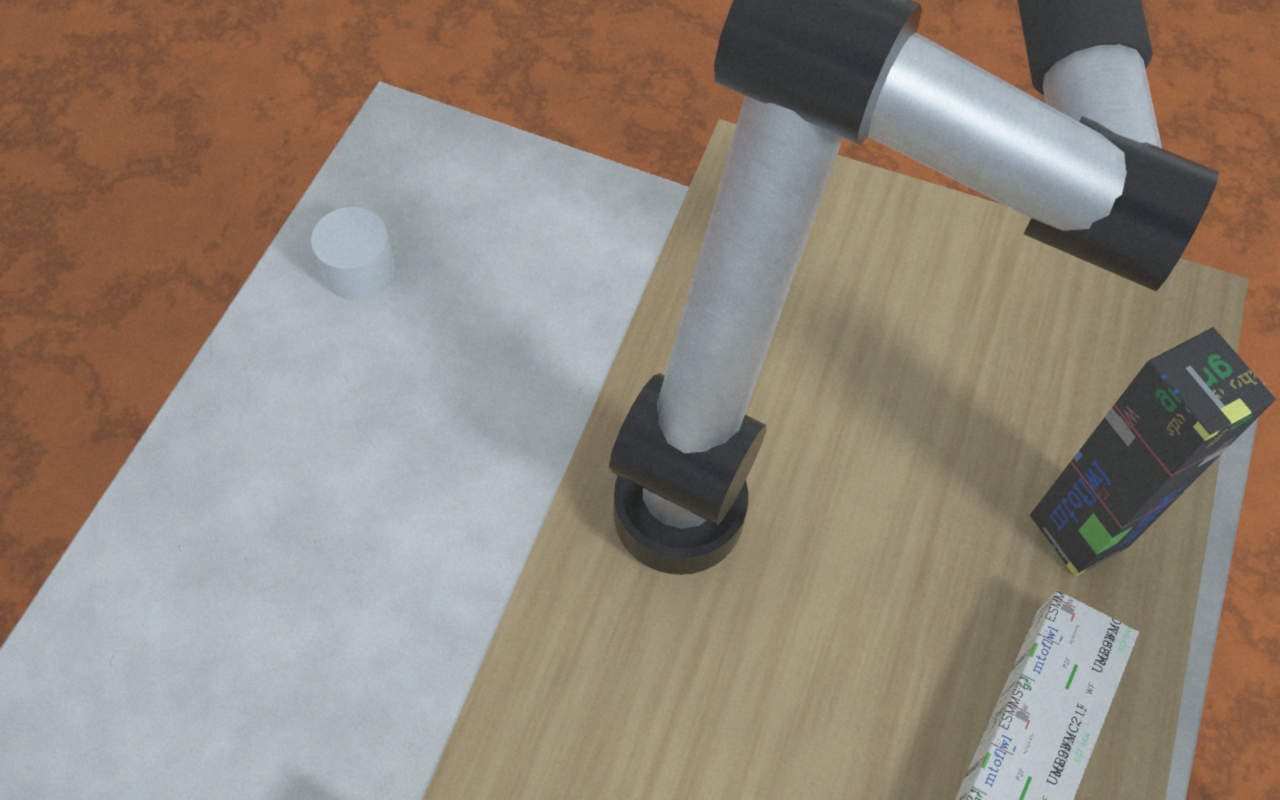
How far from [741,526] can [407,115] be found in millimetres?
392

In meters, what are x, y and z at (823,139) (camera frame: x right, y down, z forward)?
(0.075, -0.107, 0.521)

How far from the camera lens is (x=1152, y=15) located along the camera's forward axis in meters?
2.185

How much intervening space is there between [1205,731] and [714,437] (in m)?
1.239

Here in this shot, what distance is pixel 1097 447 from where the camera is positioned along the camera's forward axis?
0.667m

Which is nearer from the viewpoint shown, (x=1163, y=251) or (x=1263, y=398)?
(x=1163, y=251)

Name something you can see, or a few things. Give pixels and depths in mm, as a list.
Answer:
- cylinder [353, 253]: 796 mm

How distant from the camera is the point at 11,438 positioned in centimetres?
174.0

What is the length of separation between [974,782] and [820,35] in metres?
0.388

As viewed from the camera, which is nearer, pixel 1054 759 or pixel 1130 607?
pixel 1054 759

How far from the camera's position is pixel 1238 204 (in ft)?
6.550

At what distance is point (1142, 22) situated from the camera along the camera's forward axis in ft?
1.931

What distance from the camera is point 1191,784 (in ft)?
5.141

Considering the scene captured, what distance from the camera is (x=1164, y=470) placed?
623 mm

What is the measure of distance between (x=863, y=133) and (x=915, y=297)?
1.107ft

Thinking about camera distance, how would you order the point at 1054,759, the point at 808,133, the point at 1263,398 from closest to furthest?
the point at 808,133 → the point at 1263,398 → the point at 1054,759

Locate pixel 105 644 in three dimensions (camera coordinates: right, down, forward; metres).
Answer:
(-0.299, 0.137, 0.710)

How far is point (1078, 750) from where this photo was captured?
0.660m
